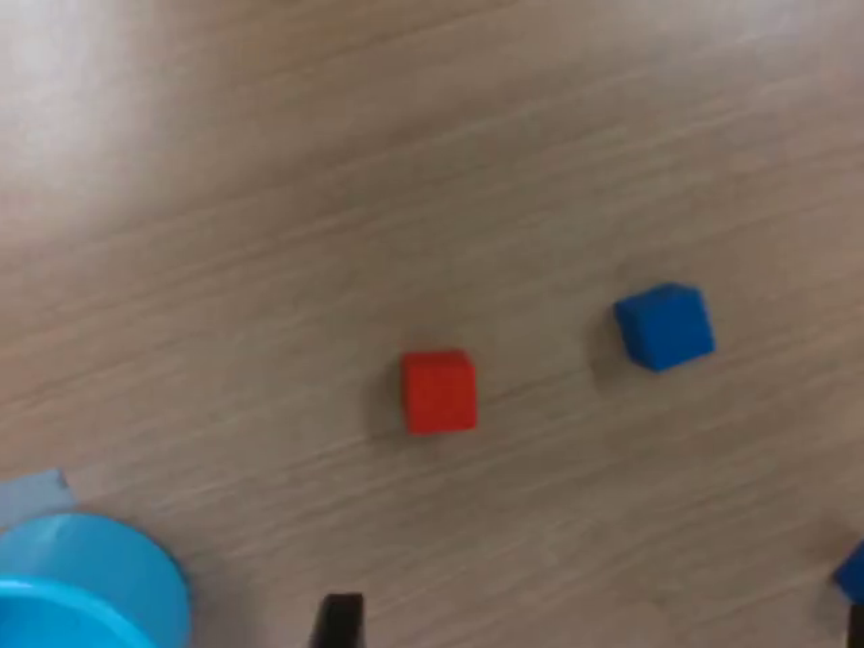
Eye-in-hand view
**Determine whether the red cube at pixel (439, 392) is narrower than 70 millimeters. Write 1 for yes and 0 for no.**
1

**Can you estimate how far the blue cube at pixel (664, 326) is from the red cube at pixel (439, 392)? I need it in millimeters.**
89 millimeters.

